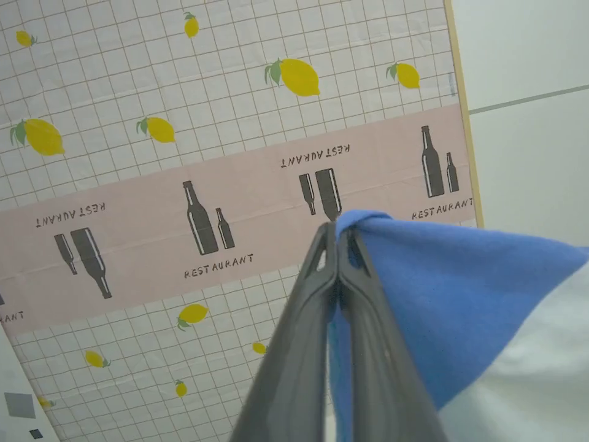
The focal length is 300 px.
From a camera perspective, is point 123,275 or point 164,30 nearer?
point 164,30

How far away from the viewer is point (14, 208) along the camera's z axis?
71.9 cm

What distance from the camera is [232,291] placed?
777 mm

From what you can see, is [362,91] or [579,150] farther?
[579,150]

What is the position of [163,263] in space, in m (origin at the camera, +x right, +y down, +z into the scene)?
(-0.313, 0.101, 0.758)

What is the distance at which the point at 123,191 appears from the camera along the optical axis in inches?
28.27

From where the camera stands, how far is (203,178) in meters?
0.716

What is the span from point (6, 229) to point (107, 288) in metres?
0.258

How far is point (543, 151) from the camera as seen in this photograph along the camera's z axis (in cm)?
89.9

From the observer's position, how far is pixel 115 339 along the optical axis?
31.38 inches

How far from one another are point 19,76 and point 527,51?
4.458 feet

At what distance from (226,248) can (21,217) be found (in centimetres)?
46.1

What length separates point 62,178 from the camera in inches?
27.88

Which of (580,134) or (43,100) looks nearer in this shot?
(43,100)

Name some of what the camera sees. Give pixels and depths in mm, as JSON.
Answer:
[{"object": "lemon-patterned sheet", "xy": [119, 61], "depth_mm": 660}]

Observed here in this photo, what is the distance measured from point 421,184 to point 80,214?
813 mm

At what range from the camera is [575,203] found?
0.939 meters

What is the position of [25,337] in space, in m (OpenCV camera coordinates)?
(-0.665, 0.290, 0.791)
